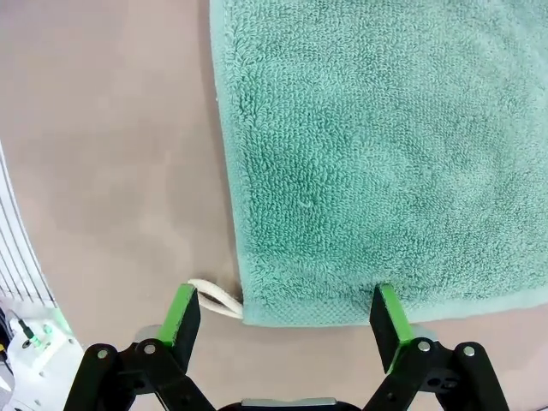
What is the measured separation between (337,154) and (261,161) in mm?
30

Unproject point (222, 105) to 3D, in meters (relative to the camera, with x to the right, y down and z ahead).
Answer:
(-0.020, -0.041, 0.114)

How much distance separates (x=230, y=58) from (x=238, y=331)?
13.6 centimetres

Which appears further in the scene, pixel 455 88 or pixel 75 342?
pixel 75 342

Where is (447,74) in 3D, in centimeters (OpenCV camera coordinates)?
(6.8, -5.4, 10.2)

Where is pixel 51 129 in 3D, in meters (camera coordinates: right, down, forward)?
(-0.109, -0.040, 0.121)

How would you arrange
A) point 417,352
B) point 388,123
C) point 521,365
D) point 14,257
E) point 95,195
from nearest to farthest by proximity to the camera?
point 417,352 < point 388,123 < point 95,195 < point 521,365 < point 14,257

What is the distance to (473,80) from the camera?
101 millimetres

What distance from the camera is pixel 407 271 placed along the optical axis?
0.455ft

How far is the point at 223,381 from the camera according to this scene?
185mm

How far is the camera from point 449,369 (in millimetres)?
79

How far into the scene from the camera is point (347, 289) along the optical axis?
145mm

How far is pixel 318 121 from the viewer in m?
0.11

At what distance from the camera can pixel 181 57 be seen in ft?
0.35

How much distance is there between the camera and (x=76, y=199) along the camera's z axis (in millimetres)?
135

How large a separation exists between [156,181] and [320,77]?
8.1cm

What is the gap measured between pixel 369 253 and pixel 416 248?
2.3 cm

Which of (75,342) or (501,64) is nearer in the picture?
(501,64)

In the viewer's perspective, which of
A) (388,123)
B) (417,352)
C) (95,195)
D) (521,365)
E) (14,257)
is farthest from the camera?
(14,257)

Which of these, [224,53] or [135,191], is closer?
[224,53]

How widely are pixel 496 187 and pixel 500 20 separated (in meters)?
0.08

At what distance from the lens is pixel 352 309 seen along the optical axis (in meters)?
0.15

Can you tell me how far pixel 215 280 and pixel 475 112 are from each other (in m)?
0.14
